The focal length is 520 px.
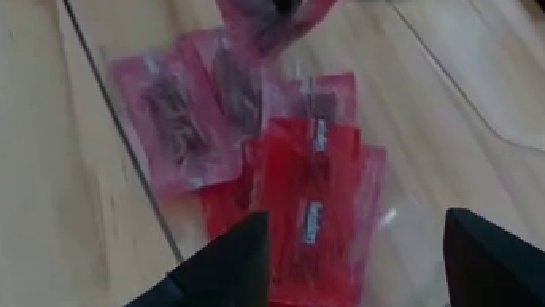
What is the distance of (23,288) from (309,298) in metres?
0.149

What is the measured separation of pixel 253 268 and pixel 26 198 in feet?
0.824

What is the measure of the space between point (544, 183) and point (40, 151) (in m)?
0.327

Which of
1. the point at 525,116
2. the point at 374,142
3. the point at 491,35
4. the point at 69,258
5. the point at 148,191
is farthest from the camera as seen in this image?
the point at 491,35

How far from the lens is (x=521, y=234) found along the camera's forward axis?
32.6cm

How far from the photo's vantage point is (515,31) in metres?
0.418

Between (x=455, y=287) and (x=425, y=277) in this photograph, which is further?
(x=425, y=277)

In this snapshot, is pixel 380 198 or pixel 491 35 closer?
pixel 380 198

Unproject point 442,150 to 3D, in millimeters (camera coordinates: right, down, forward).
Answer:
(117, -2, 350)

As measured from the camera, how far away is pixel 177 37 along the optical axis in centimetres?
36.7

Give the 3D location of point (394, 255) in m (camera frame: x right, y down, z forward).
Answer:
(0.074, 0.061, 0.309)

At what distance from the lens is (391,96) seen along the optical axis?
36.7 cm

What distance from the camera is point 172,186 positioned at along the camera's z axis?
0.308 m

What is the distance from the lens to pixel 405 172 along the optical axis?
1.109 ft

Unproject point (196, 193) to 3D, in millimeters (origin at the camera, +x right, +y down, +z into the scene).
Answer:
(-45, 23, 311)

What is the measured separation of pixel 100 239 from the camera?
0.292 meters

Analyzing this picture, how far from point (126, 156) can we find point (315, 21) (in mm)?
143

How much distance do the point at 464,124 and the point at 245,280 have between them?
0.318 meters

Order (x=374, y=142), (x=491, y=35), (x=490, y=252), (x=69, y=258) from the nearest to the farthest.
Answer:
(x=490, y=252) < (x=69, y=258) < (x=374, y=142) < (x=491, y=35)

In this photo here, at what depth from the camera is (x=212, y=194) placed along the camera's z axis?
30.6 cm

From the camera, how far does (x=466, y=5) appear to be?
425 mm

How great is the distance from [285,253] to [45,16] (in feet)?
0.770
